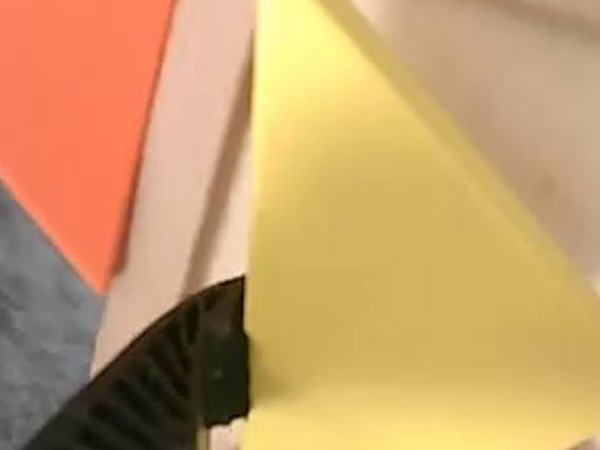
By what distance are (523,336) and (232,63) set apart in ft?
0.161

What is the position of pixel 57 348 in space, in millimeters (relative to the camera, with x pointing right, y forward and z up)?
(-37, 154, -19)

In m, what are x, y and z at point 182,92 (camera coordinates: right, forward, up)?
(-0.015, 0.122, 0.017)

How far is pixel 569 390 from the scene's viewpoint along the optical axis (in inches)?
4.28

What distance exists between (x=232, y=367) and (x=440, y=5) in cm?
5.2

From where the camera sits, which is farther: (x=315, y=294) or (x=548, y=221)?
(x=548, y=221)

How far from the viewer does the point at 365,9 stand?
0.119 m

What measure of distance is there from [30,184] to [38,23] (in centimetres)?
2.2

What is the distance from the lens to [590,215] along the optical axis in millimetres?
131

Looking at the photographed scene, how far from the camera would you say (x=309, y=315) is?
111 mm

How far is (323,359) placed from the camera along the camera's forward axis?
0.373ft

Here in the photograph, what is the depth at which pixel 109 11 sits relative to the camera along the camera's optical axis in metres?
0.113

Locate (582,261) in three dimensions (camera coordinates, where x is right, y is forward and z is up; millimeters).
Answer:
(41, 134, -5)

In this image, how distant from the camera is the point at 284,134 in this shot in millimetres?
101

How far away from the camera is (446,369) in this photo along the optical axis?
4.37 inches

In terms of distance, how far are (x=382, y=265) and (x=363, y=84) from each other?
22mm

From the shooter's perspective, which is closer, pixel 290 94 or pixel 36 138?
pixel 290 94

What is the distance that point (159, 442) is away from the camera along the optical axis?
3.83 inches

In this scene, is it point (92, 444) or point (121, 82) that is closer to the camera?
point (92, 444)

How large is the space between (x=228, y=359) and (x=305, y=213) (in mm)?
20

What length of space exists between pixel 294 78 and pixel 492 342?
0.038 metres
